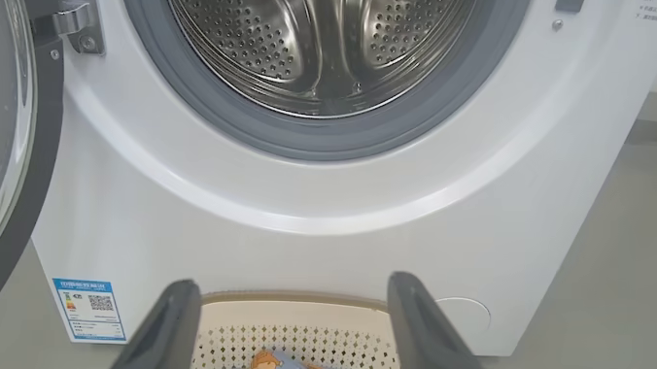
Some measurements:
Would you say the white washing machine at (288, 194) is behind the surface at (111, 41), depth-wise, from the camera's view? (yes/no) -> yes
Tell me the distance from the viewpoint to the surface at (297, 137). In inches, please. -> 17.8 inches
Depth reading at the surface at (542, 13), in inches? -> 15.7 inches
What's the distance from my viewpoint to the surface at (623, 40), in inches? -> 15.7 inches
Is the surface at (121, 21) in excess of 30 inches from the lens? (yes/no) -> no
The surface at (110, 19) — depth, in inches? -> 14.8 inches
